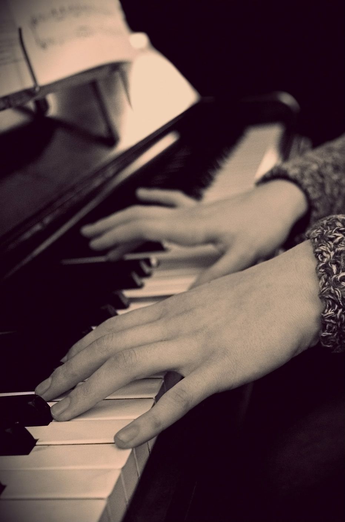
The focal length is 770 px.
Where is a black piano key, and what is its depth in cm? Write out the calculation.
Position in the image: (100, 273)
Edges: (61, 269), (140, 279)
Size in the image = sqrt((140 - 61)^2 + (279 - 269)^2) = 80 px
Physical size ≈ 5.6 cm
Distance from the camera = focal length * physical size / size in the image = 770 * 5.6 / 80 = 53.9 cm
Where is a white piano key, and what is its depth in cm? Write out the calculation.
Position in the image: (115, 409)
Edges: (53, 420), (153, 404)
Size in the image = sqrt((153 - 53)^2 + (420 - 404)^2) = 101 px
Physical size ≈ 5.2 cm
Distance from the camera = focal length * physical size / size in the image = 770 * 5.2 / 101 = 39.6 cm
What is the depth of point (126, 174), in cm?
61.7
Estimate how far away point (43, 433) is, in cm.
37.6
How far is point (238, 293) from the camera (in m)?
0.44
